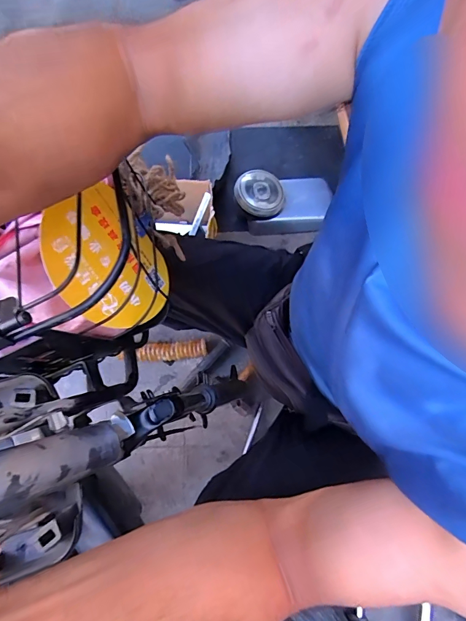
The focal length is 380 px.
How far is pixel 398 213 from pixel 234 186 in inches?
36.29

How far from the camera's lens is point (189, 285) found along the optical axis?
2.017ft

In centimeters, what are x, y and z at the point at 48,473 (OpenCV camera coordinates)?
(-15.4, 13.6, 31.8)

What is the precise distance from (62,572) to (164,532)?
0.079m

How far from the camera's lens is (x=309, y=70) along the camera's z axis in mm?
231

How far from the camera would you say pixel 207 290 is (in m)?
0.617

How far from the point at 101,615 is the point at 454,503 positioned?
0.233 meters

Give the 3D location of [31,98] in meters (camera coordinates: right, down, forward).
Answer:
(-0.120, -0.127, 0.228)

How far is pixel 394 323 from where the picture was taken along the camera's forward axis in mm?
237

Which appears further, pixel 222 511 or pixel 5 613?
pixel 222 511

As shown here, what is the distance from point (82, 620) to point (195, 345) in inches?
29.99

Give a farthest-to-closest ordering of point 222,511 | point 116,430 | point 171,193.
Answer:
point 171,193 → point 116,430 → point 222,511

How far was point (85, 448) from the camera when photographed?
0.367 m

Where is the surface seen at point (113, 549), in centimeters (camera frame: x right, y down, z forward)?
(-9.0, 18.1, 28.7)

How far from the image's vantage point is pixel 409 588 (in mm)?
249

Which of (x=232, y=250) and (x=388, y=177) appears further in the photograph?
(x=232, y=250)

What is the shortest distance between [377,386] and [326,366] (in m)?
0.082

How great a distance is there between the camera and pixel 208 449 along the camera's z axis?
951 mm

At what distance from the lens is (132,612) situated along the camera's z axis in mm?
253

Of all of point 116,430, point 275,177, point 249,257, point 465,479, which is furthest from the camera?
point 275,177

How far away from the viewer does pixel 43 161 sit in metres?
0.238

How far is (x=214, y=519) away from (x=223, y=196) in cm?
93.9

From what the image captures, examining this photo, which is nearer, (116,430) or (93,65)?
(93,65)
